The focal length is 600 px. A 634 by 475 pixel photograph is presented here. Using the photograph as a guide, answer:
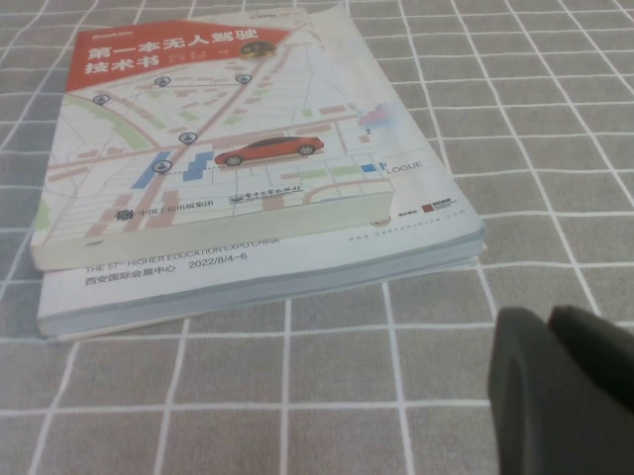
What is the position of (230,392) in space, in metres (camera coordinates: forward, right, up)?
(0.255, -0.033, -0.063)

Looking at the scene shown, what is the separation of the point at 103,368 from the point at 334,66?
0.779 feet

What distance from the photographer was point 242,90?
37.4cm

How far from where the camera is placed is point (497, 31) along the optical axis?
505 mm

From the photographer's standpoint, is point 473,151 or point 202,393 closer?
point 202,393

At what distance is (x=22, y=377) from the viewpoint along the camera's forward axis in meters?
0.265

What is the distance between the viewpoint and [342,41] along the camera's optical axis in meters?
0.448

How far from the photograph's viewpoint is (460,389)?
25.1 cm

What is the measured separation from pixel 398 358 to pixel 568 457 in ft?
0.629

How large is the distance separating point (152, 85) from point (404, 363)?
24.2 centimetres

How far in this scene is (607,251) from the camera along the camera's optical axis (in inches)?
12.13

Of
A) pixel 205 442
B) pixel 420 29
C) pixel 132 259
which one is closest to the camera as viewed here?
pixel 205 442

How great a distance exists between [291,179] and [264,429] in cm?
12.6

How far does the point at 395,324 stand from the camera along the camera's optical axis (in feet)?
0.911

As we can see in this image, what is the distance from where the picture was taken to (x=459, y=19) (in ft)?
1.724

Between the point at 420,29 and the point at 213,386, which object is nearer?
the point at 213,386

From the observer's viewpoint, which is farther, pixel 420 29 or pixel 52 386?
pixel 420 29

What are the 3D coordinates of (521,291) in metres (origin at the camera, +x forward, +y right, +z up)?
(0.290, 0.102, -0.023)

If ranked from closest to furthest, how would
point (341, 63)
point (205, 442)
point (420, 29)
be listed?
point (205, 442) → point (341, 63) → point (420, 29)

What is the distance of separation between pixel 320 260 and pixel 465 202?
81 mm

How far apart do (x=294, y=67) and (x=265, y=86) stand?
1.13 inches

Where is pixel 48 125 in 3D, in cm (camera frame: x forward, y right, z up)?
(42.1, -18.2, 8.3)

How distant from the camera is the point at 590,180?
1.153 feet
